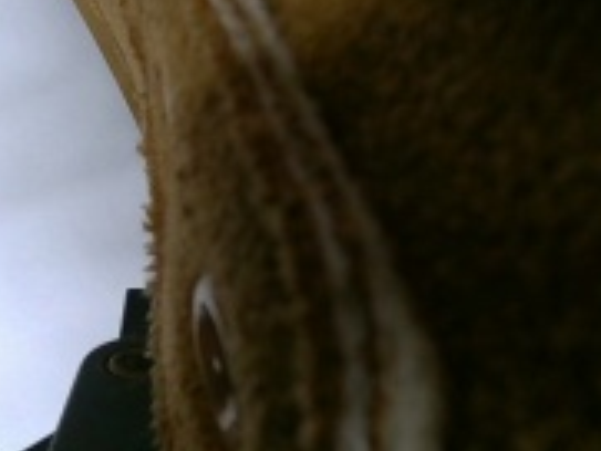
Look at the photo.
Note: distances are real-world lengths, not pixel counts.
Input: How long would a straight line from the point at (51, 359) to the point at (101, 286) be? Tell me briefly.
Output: Approximately 2.5 cm.
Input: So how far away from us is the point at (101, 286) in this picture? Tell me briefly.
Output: About 17.8 cm from the camera.
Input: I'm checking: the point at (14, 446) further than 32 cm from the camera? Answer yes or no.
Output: No.
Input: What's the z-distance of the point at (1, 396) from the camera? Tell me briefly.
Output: That's 18.4 cm.
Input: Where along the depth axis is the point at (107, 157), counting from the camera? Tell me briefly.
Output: 17.0 cm.
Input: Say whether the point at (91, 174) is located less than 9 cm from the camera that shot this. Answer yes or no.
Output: No.
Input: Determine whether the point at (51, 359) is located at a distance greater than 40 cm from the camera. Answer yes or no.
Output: No.
